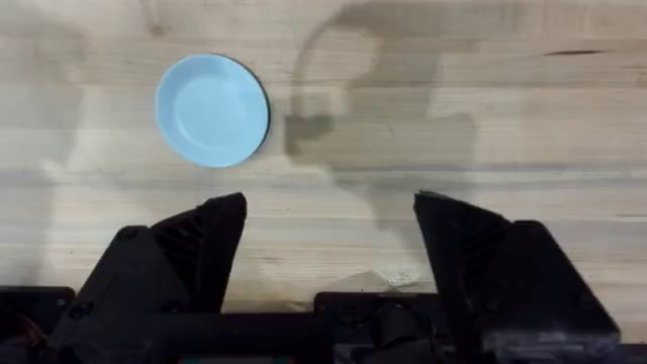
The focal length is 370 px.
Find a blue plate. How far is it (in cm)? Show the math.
Pixel: (211, 109)
Edge pixels: (155, 110), (269, 110)
Apparent span = 269 - 155 = 114 px
Actual span ≈ 11.7 cm
Distance = focal length * actual span / apparent span = 370 * 11.7 / 114 = 38.0 cm
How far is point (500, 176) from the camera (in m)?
0.397
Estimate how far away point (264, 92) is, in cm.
37.3
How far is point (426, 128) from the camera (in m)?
0.384
